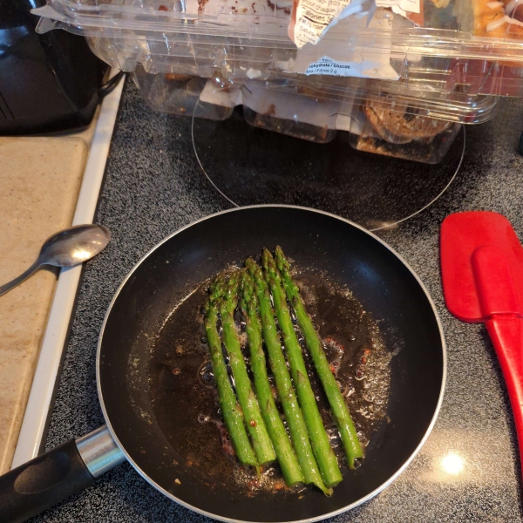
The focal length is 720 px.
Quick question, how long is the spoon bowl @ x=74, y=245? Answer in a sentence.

The estimate for the length of the spoon bowl @ x=74, y=245 is 2.3 inches.

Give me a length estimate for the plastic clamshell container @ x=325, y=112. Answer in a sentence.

The longest measurement of the plastic clamshell container @ x=325, y=112 is around 11.4 inches.

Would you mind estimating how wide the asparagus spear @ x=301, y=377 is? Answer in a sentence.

Edge to edge, the asparagus spear @ x=301, y=377 spans 0.4 inches.

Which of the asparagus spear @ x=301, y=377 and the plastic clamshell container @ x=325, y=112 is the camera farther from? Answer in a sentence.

In terms of distance to the camera, between the asparagus spear @ x=301, y=377 and the plastic clamshell container @ x=325, y=112 the larger belongs to the plastic clamshell container.

